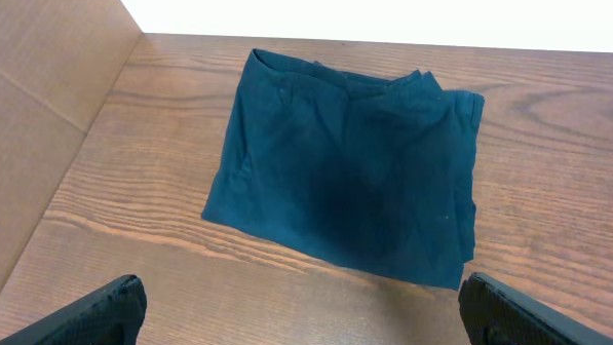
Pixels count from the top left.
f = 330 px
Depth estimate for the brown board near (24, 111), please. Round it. Somewhere near 0.41 meters.
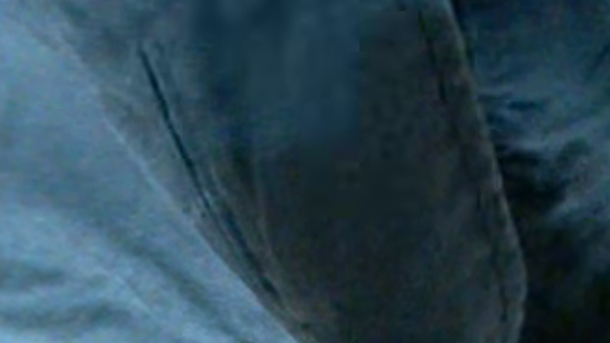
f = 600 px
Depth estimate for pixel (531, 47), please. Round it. Somewhere near 0.13 meters.
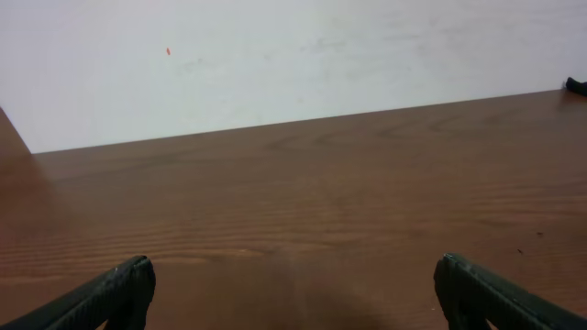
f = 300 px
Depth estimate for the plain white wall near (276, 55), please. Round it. Somewhere near 0.55 meters.
